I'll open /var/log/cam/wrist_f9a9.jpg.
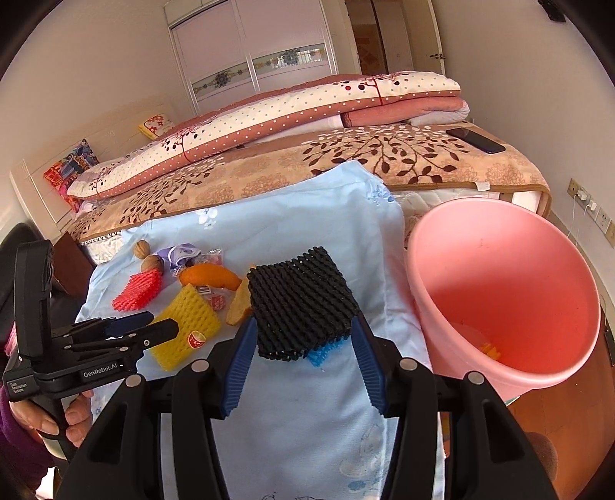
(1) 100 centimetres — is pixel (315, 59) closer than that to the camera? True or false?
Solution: False
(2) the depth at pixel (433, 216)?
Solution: Roughly 21.5 centimetres
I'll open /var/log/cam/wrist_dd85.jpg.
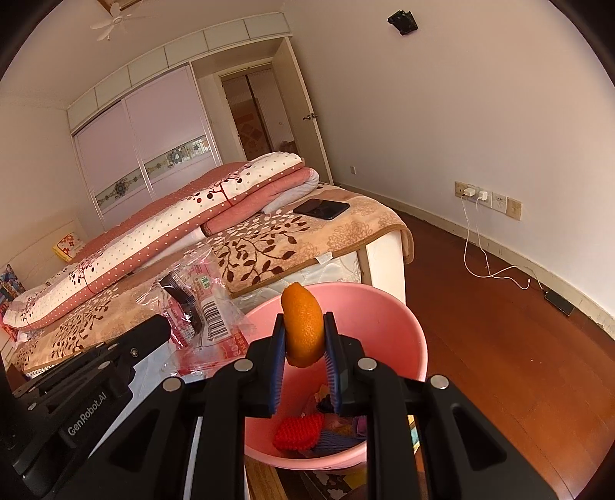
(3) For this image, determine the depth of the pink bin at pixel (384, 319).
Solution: Roughly 25.1 centimetres
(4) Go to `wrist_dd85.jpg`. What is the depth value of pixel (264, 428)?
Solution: Roughly 25.0 centimetres
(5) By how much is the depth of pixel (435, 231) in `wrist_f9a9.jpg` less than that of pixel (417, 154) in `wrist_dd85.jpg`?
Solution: 100.3 centimetres
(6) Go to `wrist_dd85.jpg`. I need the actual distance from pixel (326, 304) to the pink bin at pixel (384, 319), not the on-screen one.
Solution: Roughly 8.3 centimetres
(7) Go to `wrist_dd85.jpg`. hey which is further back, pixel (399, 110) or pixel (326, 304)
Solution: Pixel (399, 110)
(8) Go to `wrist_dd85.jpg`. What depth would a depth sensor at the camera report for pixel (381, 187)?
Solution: Roughly 180.6 centimetres
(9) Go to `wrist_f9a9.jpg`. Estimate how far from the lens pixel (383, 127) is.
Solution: Roughly 53.7 centimetres
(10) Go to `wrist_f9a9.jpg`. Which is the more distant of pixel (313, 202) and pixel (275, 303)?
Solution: Pixel (313, 202)
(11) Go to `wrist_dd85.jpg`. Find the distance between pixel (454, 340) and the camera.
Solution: Roughly 64.9 centimetres
